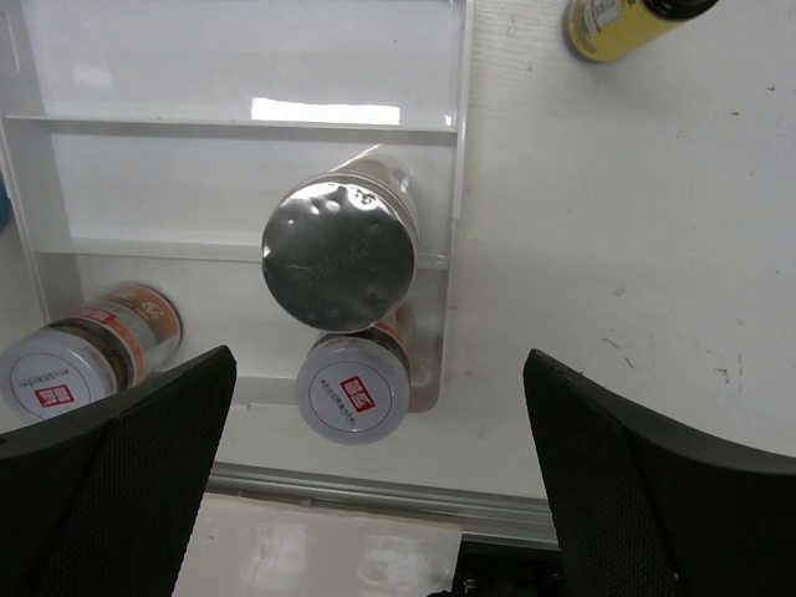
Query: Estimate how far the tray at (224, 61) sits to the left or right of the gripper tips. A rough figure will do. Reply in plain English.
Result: I need to move sideways to line up with the tray at (224, 61), and the move is 10 cm left.
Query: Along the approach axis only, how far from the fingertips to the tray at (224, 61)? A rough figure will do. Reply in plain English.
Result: The along-axis distance from the fingertips to the tray at (224, 61) works out to 22 cm.
